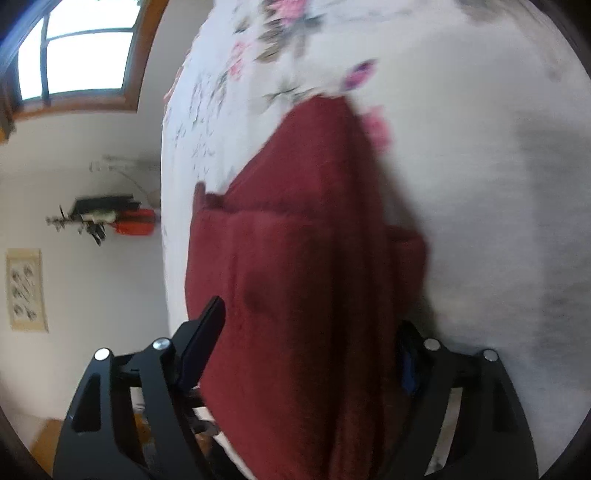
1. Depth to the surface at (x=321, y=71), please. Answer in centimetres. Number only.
13.1
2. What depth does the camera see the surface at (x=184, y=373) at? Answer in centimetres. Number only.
6.7
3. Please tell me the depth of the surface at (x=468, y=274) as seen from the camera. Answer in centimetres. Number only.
7.2
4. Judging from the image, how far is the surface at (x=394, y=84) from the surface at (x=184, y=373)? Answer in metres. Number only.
0.162
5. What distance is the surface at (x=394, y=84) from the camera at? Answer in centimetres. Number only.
8.8
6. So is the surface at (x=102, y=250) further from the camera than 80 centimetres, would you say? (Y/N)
Y
